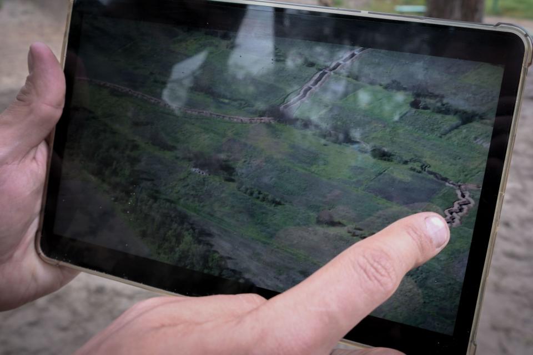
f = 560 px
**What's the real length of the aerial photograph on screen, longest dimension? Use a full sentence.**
The actual length of the aerial photograph on screen is close to 210 mm.

